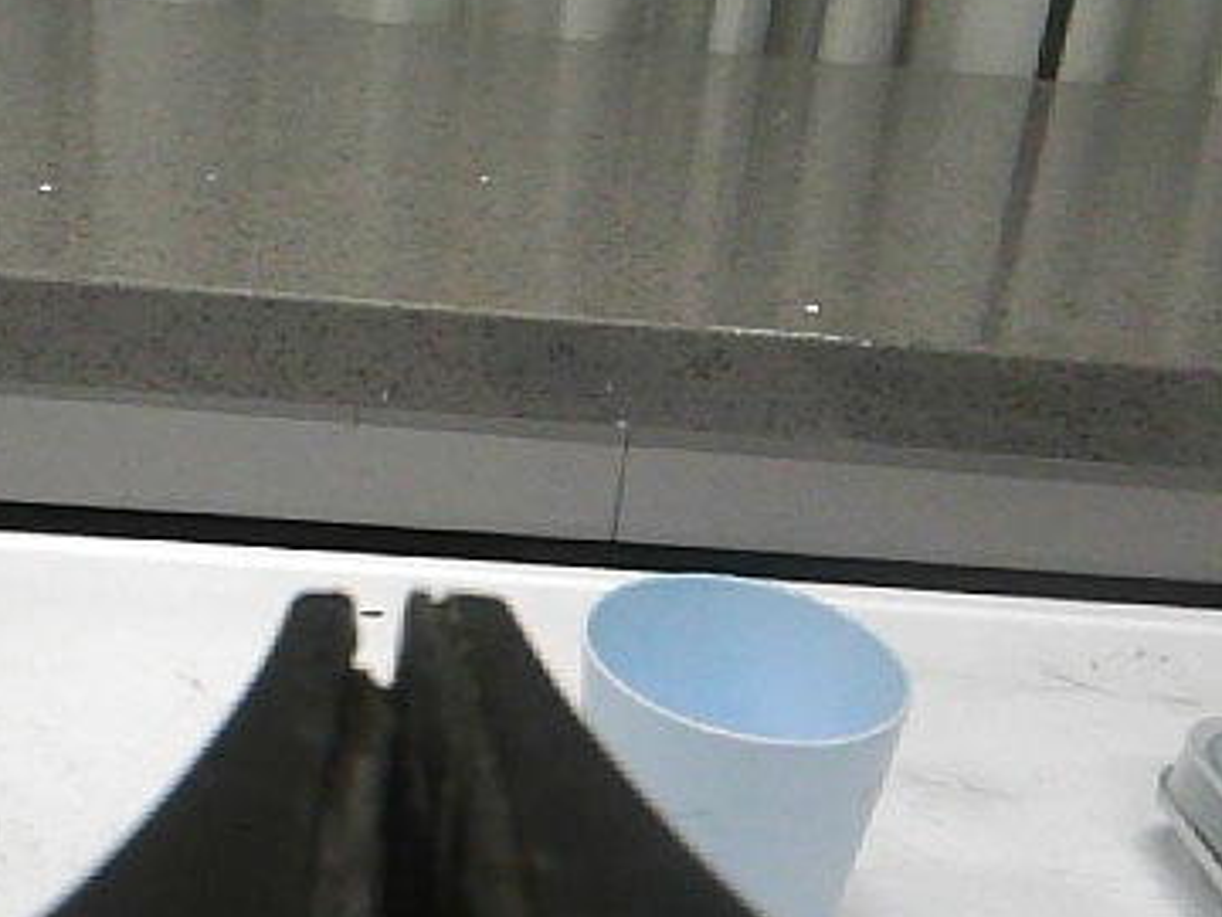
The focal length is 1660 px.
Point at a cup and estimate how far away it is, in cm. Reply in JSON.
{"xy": [745, 748], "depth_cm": 35.7}
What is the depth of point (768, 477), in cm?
60.7
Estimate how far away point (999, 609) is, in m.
0.607
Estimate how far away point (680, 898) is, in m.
0.081
